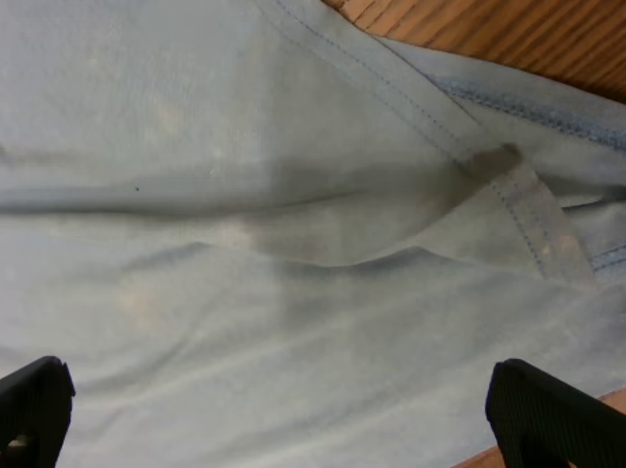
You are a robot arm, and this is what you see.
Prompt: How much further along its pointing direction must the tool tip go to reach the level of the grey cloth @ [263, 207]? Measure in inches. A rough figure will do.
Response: 4

